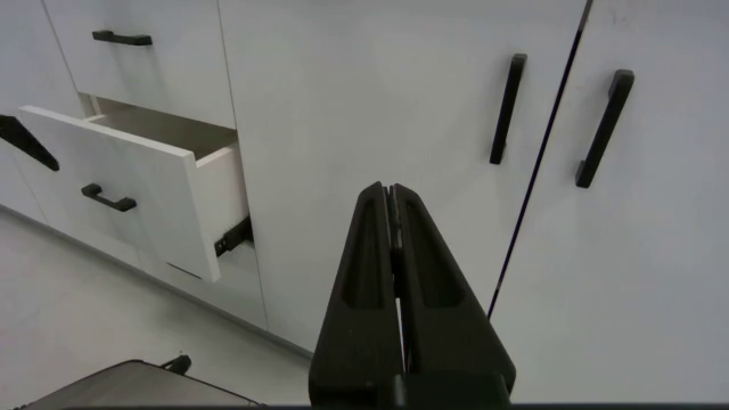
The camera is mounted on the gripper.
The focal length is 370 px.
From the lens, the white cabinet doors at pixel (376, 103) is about 441 millimetres away.
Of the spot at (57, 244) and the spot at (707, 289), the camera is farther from the spot at (57, 244).
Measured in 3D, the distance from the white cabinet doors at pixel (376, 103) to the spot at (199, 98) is 284 millimetres.
